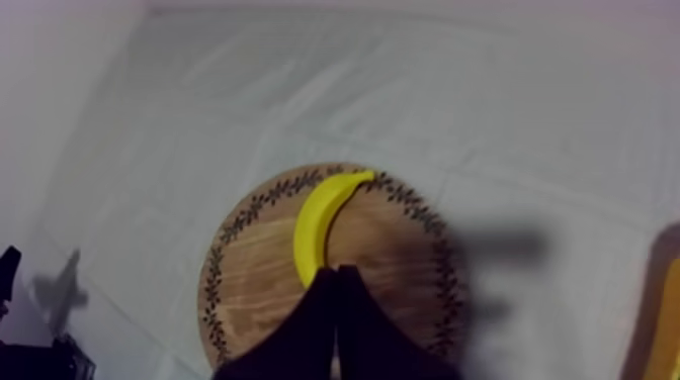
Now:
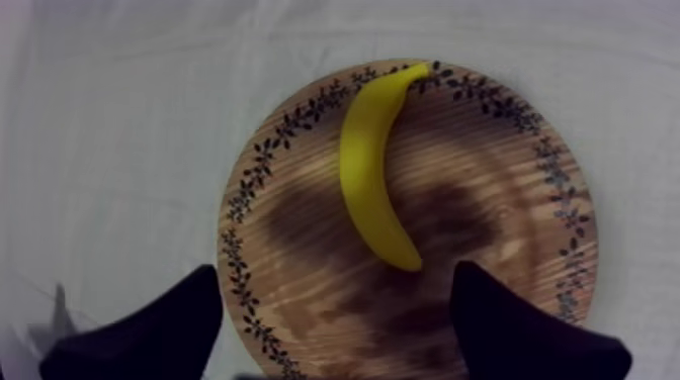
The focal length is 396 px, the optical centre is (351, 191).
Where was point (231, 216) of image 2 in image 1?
[222, 238]
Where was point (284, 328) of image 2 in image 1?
[230, 324]
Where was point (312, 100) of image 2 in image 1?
[298, 178]
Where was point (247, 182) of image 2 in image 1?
[240, 219]
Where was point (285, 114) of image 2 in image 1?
[279, 182]
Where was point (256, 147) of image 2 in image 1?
[253, 197]
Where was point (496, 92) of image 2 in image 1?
[417, 201]
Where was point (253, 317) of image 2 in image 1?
[212, 311]
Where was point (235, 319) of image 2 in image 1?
[199, 309]
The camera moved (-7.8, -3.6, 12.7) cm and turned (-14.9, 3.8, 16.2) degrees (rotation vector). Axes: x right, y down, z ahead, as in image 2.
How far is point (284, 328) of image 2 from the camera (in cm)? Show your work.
In image 1: (230, 324)
Lens distortion: too large to triangulate
Depth: about 31.6 cm
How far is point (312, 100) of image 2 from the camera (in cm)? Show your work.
In image 1: (298, 178)
Lens distortion: small
Without the rotation = (298, 178) rotated by (14.9, -3.8, -16.2) degrees = (252, 93)
Parallax in x = 252 - 312 = -60 px
Pixels from centre = 252 - 351 = -99 px
Depth = (focal length * move right - pixels from centre * move ahead) / parallax = (396 * (-7.8) - (-99) * 12.7) / (-60) = (-3088.8 - (-1257.3)) / (-60) = -1831.5 / (-60) = 30.5 cm
